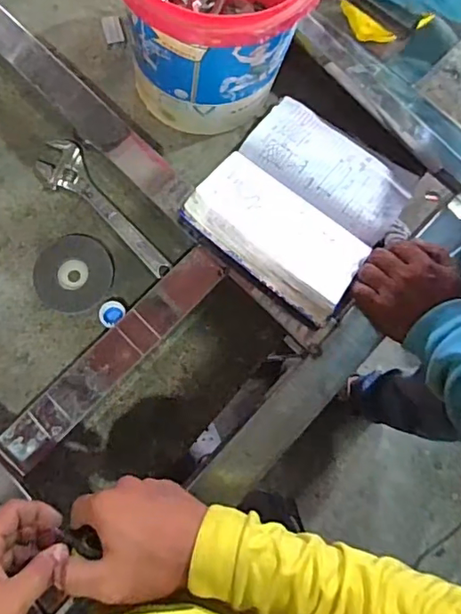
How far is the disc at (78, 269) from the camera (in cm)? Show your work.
Endpoints: (32, 274), (114, 274)
True size ≈ 10.4 cm
Size in the image = 114 - 32 = 82 px
Focal length ≈ 530 px
Distance = focal length * true size / size in the image = 530 * 10.4 / 82 = 67.2 cm
